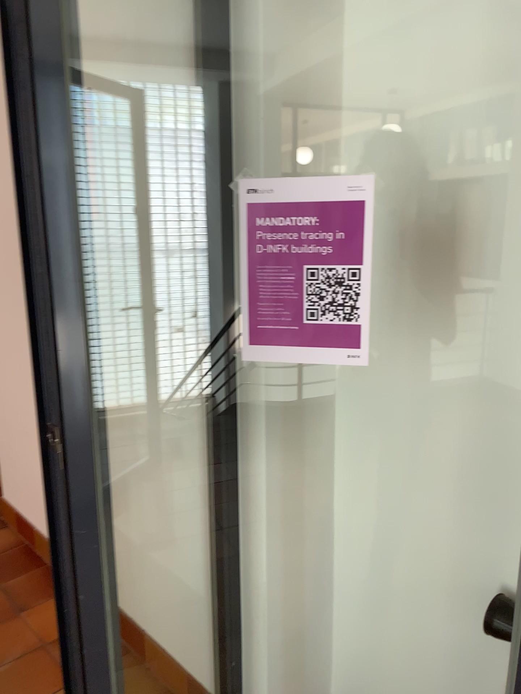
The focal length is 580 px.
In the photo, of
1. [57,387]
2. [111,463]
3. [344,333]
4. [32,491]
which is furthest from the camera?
[32,491]

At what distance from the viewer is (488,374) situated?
127 centimetres

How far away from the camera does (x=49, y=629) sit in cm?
227

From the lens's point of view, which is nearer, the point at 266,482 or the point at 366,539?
the point at 266,482

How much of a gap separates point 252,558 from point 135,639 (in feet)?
3.14

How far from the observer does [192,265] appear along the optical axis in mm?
1545

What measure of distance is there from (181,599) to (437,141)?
1543 mm

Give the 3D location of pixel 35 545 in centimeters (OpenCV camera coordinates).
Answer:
(-108, 99, 277)

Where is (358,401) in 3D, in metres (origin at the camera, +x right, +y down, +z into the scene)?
(0.27, 0.17, 1.56)

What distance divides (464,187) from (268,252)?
574mm

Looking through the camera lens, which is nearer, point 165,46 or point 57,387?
point 57,387

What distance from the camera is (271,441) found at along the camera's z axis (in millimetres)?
1484

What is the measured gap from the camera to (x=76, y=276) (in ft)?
3.40

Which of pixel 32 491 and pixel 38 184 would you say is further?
pixel 32 491

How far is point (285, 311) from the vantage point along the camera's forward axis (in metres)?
0.94

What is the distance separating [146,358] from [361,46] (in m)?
1.05

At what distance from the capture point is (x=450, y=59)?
4.03 feet

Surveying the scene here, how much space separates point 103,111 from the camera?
5.81 feet

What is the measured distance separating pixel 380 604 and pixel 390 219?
105 centimetres

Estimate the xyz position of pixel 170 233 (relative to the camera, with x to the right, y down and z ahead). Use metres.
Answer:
(-0.25, -0.29, 1.60)

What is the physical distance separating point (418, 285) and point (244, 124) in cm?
55

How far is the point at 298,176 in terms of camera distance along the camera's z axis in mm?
1364

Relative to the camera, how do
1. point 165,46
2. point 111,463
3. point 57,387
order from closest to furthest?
1. point 57,387
2. point 165,46
3. point 111,463
